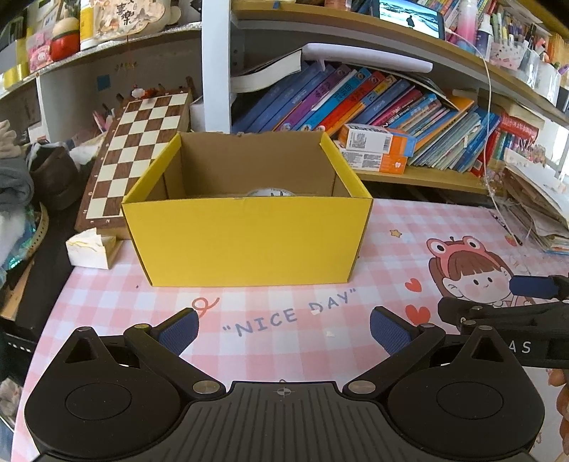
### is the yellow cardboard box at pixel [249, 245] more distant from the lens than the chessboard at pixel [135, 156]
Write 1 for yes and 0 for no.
0

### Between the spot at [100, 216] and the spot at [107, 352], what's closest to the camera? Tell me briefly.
The spot at [107, 352] is in front.

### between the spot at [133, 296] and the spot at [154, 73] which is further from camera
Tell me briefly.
The spot at [154, 73], by depth.

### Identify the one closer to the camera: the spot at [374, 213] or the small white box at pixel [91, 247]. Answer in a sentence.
The small white box at pixel [91, 247] is the nearer one.

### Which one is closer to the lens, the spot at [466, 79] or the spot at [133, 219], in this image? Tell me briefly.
The spot at [133, 219] is nearer.

